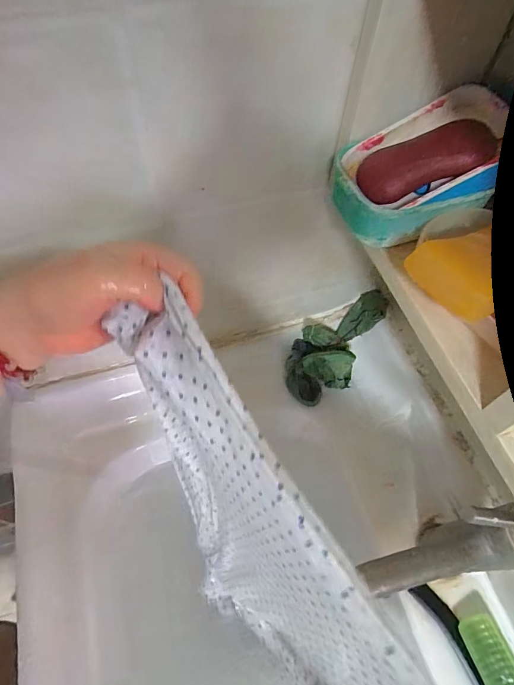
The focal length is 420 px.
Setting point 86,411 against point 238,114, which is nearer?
point 238,114

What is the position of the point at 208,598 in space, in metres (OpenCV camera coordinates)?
(-0.052, 0.273, 0.445)

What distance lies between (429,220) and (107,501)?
47.1 cm

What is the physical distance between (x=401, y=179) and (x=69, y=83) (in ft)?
0.72

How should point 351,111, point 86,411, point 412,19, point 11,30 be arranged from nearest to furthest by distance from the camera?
1. point 11,30
2. point 412,19
3. point 351,111
4. point 86,411

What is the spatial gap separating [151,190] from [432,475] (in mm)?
415

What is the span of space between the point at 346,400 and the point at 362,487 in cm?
10.3

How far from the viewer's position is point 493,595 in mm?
413

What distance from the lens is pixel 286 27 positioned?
0.26m

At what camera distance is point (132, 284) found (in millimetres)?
231

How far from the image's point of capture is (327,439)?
51.5 cm

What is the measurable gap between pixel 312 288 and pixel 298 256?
0.07 meters

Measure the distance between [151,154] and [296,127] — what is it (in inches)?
4.47

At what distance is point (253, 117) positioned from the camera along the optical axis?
0.31 meters

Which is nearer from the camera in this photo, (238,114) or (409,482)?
(238,114)

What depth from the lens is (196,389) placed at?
0.25 metres

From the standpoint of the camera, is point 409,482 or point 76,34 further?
point 409,482

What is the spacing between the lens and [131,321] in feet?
0.83

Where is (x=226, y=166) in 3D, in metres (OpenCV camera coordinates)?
(-0.024, -0.140, 0.332)

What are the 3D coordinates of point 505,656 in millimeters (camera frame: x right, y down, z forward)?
(227, 287, 382)

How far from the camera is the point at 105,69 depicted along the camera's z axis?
0.809 feet

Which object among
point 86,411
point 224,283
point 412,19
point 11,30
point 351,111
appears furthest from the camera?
point 86,411

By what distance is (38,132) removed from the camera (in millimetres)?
273
